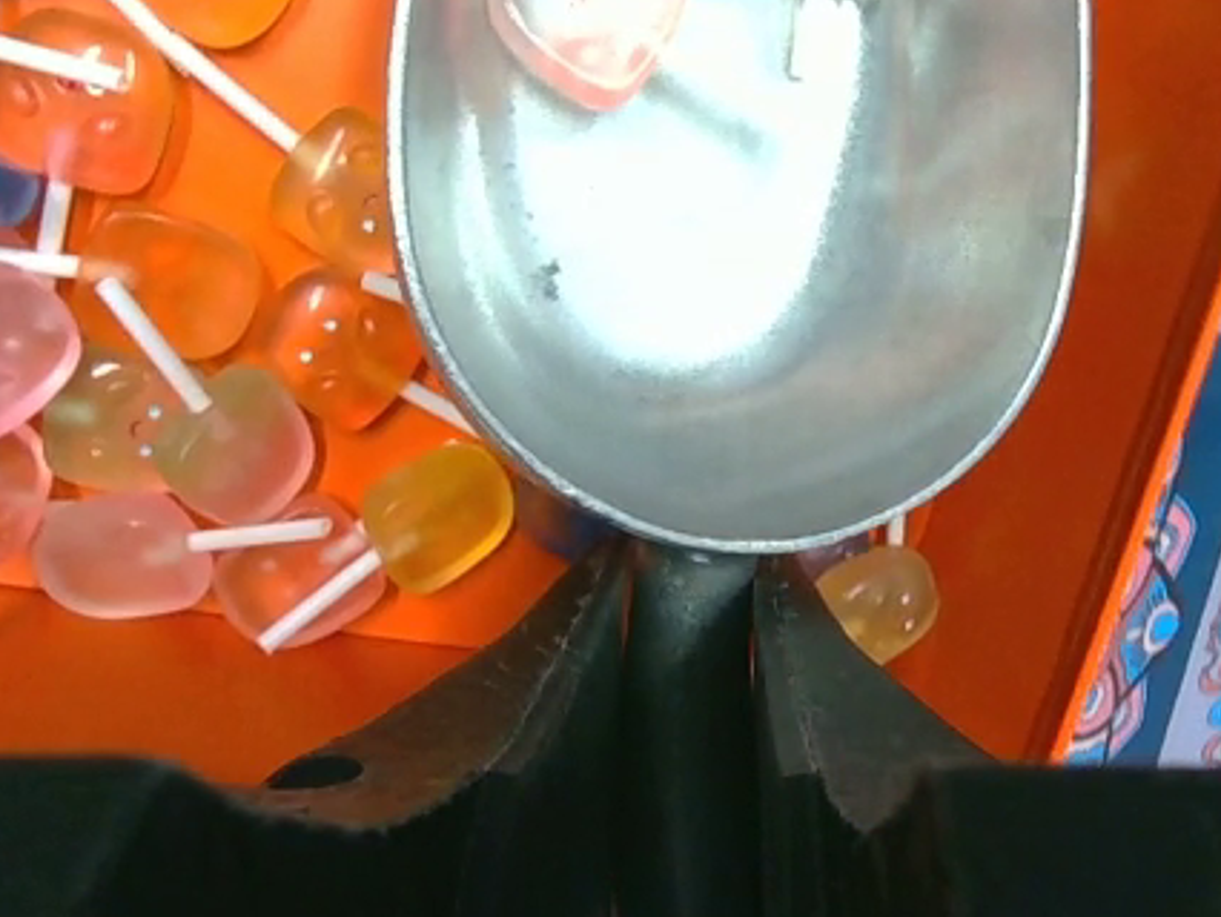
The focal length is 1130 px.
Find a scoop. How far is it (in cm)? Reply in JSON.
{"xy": [738, 239], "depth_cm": 13.4}
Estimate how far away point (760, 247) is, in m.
0.14
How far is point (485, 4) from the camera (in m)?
0.12
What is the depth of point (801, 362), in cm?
13.5
